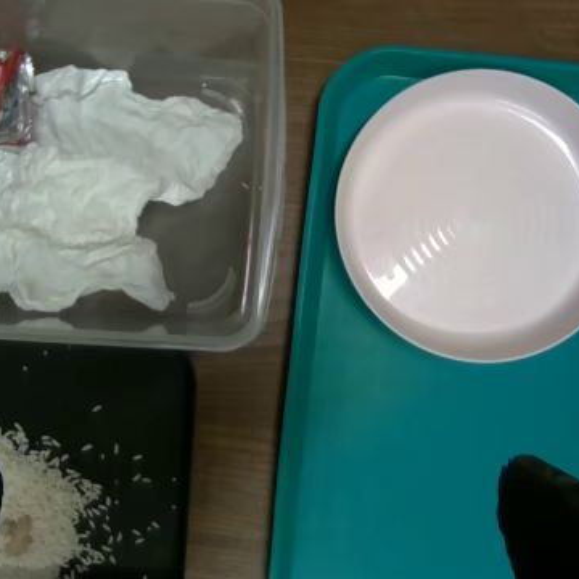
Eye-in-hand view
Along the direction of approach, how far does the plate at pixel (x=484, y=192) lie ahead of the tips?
Around 271 mm.
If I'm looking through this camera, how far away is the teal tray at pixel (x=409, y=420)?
Around 347 mm.
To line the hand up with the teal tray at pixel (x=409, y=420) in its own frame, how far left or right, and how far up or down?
Right: 104 mm and down: 158 mm.
